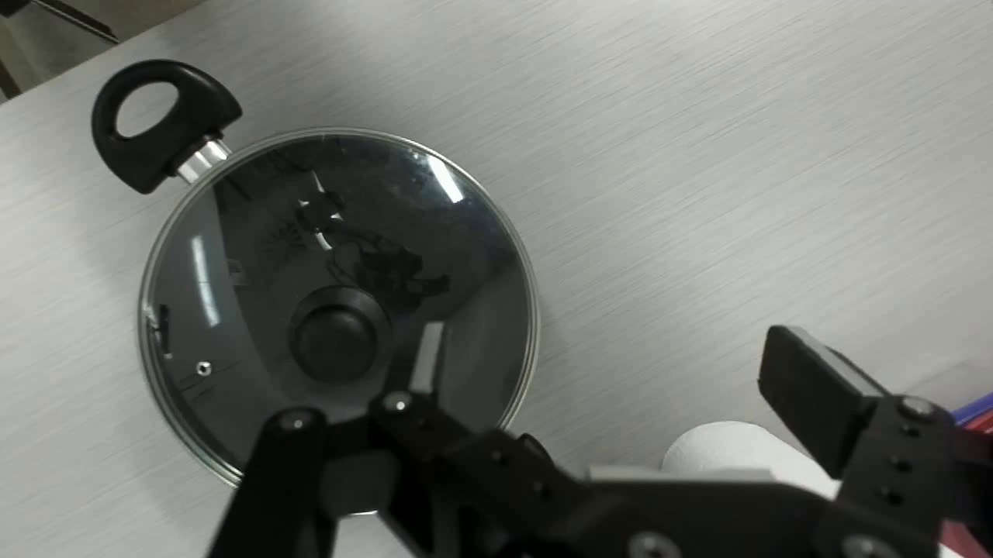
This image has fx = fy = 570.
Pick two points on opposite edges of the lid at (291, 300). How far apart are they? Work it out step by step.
Real size ≈ 25.0 cm
Endpoints: (140, 333), (524, 252)
Size in the image = √((524 − 140)² + (333 − 252)²) = 392 px
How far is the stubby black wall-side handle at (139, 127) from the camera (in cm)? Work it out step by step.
Real size ≈ 7.9 cm
Endpoints: (102, 158), (207, 73)
Size in the image = √((207 − 102)² + (158 − 73)²) = 135 px
Depth = focal length × real size / size in the image = 570 × 7.9 / 135 = 33.4 cm
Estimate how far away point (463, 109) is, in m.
0.45
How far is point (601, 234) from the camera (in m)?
0.48
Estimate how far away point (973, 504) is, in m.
0.11
